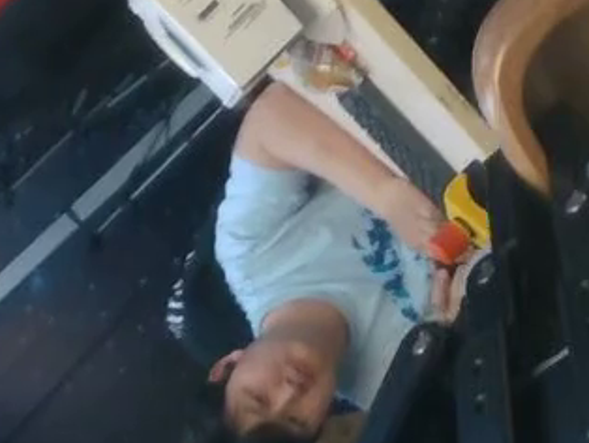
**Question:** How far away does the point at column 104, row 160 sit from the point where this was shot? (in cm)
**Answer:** about 388.7 centimeters

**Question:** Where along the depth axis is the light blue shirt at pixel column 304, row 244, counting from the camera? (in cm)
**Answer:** about 176.3 centimeters

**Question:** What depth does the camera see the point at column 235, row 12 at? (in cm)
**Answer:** about 112.7 centimeters

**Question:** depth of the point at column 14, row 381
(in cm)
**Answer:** about 400.6 centimeters

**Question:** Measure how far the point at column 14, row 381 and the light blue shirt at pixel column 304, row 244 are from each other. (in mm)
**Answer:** about 2498 millimeters

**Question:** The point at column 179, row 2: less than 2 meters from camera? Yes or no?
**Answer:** yes

